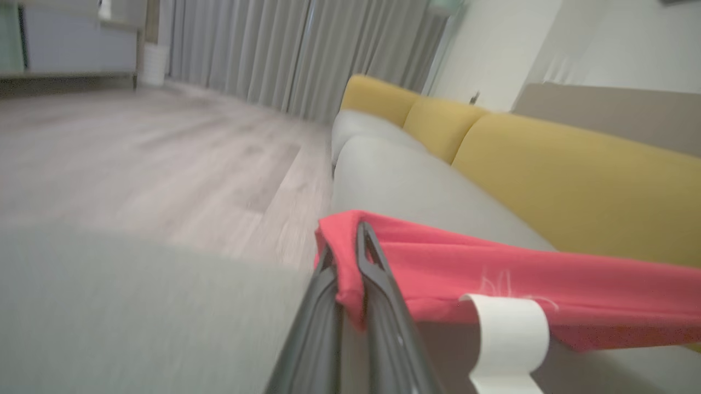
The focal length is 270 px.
From where this photo was taken, how far away is pixel 145,295?
Answer:
0.21 meters
What depth does the camera see pixel 262,143 at?
Answer:
1.93 meters
please estimate depth for pixel 320,94
Answer:
3.25 meters
